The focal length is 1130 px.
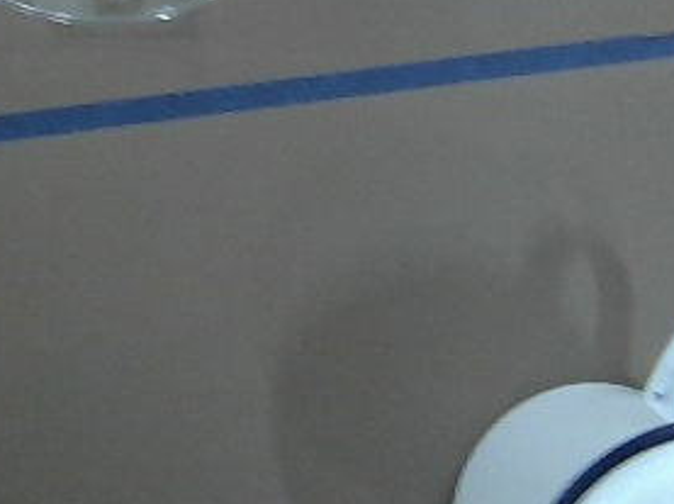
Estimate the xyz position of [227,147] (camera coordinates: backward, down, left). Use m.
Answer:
(-0.374, -0.035, 0.036)

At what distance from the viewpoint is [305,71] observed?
1.234ft

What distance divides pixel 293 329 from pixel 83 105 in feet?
0.335

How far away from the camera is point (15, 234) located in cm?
36.5

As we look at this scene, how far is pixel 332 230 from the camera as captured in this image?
38.2 cm

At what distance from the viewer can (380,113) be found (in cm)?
38.1

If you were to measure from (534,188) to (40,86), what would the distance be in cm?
16.9

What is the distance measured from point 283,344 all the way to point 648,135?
0.467ft

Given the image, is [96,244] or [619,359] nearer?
[96,244]

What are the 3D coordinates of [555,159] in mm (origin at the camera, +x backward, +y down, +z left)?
(-392, -32, -73)

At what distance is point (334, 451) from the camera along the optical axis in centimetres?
38.9

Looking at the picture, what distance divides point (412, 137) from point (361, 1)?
0.049m

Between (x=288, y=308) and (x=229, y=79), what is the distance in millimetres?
79

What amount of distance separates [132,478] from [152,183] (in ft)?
0.319

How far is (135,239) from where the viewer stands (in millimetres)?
372

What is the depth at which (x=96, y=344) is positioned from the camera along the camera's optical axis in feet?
1.223

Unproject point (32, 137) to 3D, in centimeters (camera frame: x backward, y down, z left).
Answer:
(-36.3, -3.7, 10.0)

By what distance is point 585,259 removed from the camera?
1.301 ft

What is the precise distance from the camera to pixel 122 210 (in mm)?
370
